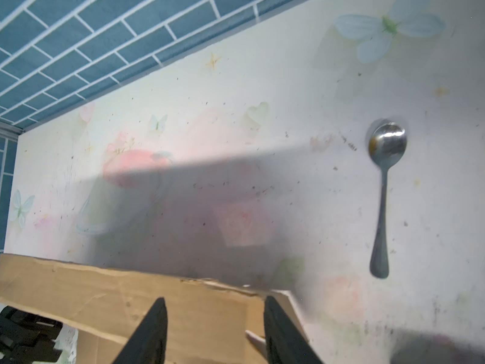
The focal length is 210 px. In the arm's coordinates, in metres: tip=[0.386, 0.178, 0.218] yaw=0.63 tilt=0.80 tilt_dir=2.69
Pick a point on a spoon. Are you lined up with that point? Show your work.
Spoon: at (388, 142)
Going straight down, the gripper lands at: (277, 263)
Error right in the picture: about 0.133 m
Error up in the picture: about 0.130 m
Picture right, in the arm's axes = (cos(yaw), sin(yaw)) = (cos(0.63), sin(0.63)) = (0.808, 0.589)
Picture up, in the arm's axes = (-sin(yaw), cos(yaw)) = (-0.589, 0.808)
Move = error right * picture right + error up * picture up = 0.133 * (0.808, 0.589) + 0.130 * (-0.589, 0.808) = (0.031, 0.183) m
Goal = tip + move = (0.386, 0.178) + (0.031, 0.183) = (0.417, 0.361) m
Length of the move = sqrt(0.031^2 + 0.183^2) = 0.186 m
Lined up (within 0.02 m)? 0.186 >= 0.02, so no
